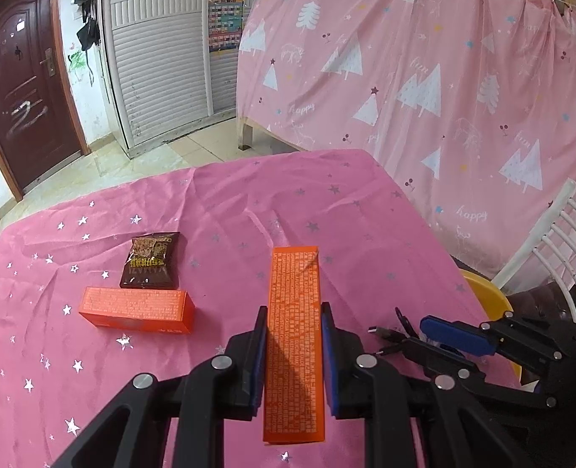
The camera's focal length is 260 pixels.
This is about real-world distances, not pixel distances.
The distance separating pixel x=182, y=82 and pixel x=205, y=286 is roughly 198.4 cm.
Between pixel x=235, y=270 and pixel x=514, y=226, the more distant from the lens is pixel x=514, y=226.
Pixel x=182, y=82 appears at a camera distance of 159.6 cm.
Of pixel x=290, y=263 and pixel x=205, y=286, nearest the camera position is pixel x=290, y=263.
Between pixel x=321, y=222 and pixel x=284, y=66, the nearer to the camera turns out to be pixel x=321, y=222.
